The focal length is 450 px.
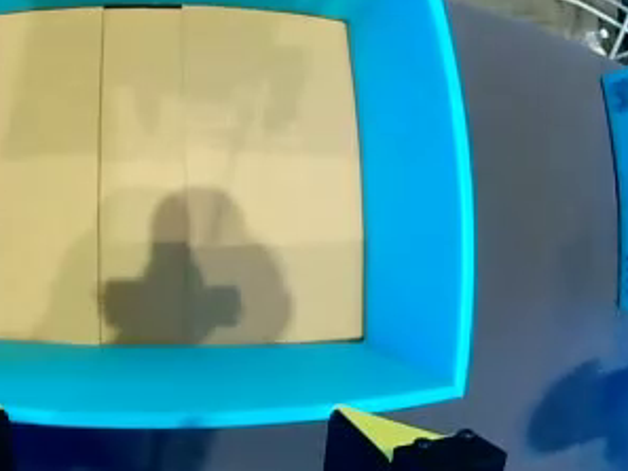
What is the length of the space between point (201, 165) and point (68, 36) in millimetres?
156

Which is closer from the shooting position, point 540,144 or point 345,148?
point 345,148

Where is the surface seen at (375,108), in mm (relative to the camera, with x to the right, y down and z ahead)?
(52, -98, 342)

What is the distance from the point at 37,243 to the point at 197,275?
127mm

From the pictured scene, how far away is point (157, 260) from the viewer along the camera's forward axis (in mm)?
319

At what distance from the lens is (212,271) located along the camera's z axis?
1.089ft

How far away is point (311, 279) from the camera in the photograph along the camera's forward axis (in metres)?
0.36

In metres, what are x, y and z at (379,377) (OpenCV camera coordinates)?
(0.044, 0.085, 0.267)

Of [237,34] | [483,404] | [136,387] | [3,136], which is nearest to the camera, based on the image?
[136,387]

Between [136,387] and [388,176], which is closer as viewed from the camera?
[136,387]

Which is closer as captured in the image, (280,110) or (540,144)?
(280,110)

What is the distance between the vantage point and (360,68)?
35.9 centimetres

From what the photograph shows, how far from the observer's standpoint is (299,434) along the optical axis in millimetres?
358

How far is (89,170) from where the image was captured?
11.92 inches

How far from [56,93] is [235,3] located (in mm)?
167

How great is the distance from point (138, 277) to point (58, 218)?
7.7cm

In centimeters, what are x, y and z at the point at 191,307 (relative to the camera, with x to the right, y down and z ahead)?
(-9.2, 5.5, 32.6)

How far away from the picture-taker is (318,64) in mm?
363

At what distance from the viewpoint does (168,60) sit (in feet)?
1.06

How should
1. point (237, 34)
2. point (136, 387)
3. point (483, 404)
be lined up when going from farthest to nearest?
point (483, 404)
point (237, 34)
point (136, 387)

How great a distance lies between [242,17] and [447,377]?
0.31m

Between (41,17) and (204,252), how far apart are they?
0.24m

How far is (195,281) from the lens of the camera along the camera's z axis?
1.075 ft
